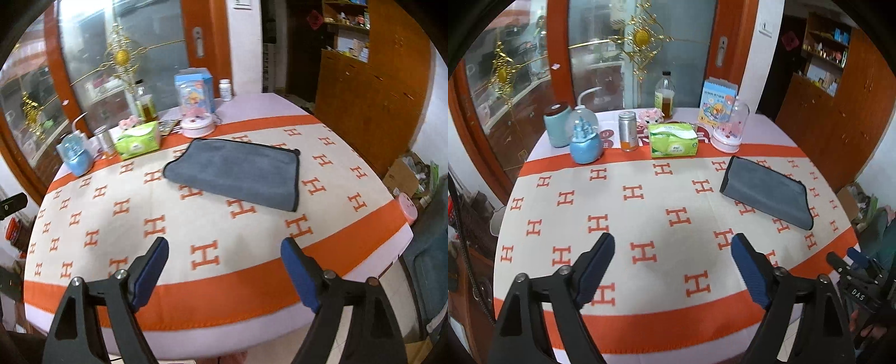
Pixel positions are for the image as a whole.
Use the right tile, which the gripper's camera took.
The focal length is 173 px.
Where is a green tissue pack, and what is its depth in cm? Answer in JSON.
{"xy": [673, 140], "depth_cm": 45.4}
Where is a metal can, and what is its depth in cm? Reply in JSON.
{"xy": [628, 130], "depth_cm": 45.4}
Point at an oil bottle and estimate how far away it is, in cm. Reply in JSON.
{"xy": [664, 95], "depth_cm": 55.6}
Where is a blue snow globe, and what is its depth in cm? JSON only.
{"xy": [585, 140], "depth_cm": 40.4}
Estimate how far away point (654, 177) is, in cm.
43.9
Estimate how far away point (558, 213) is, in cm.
34.2
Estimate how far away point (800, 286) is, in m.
0.06
